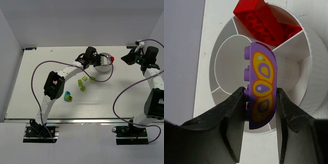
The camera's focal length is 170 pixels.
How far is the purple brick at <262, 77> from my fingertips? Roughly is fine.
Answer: It measures 32 millimetres.
